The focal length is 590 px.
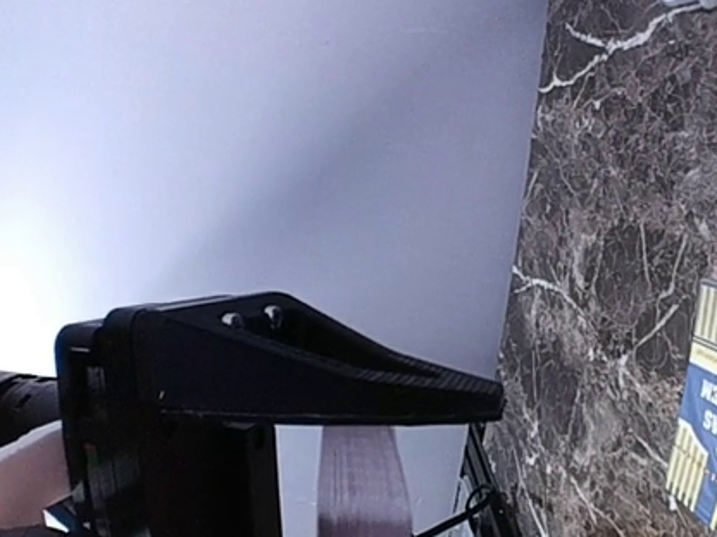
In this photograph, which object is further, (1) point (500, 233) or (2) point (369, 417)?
(1) point (500, 233)

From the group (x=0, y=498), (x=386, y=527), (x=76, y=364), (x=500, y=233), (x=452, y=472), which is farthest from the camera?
(x=452, y=472)

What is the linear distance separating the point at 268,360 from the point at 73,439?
56mm

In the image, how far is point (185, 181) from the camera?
538mm

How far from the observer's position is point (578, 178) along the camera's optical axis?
383mm

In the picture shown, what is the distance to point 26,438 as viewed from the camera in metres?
0.12

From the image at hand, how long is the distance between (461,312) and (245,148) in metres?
0.26

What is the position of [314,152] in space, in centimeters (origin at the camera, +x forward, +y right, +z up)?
(53.2, -4.1, 10.6)

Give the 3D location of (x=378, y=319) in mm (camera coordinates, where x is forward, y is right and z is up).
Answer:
(577, 19, -50)

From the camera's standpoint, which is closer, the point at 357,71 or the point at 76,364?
the point at 76,364

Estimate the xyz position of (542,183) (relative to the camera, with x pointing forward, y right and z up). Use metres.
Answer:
(0.457, 0.147, 0.070)

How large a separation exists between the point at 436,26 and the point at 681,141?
305mm

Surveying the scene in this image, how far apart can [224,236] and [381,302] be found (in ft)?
0.54

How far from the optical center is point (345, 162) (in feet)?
1.76

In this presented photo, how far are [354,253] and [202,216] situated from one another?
0.15 metres

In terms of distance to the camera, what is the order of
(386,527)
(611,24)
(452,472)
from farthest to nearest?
(452,472)
(611,24)
(386,527)

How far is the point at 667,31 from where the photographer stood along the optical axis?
264 mm

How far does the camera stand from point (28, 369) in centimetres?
59.0

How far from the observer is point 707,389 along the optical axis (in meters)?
0.19

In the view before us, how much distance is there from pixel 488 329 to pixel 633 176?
298 millimetres

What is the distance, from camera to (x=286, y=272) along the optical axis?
56.3cm

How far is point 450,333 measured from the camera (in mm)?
580

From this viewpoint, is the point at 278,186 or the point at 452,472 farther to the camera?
the point at 452,472
